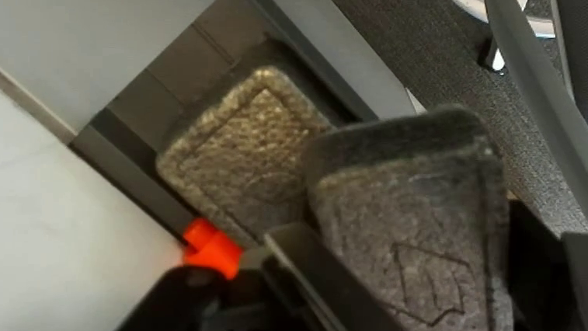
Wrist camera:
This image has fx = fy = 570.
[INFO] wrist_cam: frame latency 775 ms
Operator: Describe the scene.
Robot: Two rough, greyish objects fill the middle of the view, one closer to the camera than the other. Behind them is a dark recessed strip beside pale surfaces, with a bright orange-red item nearby. Dark gripper parts show at the bottom, and a grey textured surface is at the upper right.
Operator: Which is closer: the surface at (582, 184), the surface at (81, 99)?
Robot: surface at (81, 99)
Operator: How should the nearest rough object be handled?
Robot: Keep a steady, moderate grip on its sides and move it slowly so it doesn't knock into things nearby.
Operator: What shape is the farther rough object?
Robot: It is roughly a rectangular block with rounded corners.
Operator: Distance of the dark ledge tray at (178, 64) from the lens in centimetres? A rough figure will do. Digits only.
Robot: 18
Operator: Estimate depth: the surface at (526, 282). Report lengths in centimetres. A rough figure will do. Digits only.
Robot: 13
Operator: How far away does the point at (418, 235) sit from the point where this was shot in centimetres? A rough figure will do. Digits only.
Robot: 14
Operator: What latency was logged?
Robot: The logged frame latency was 775 ms.
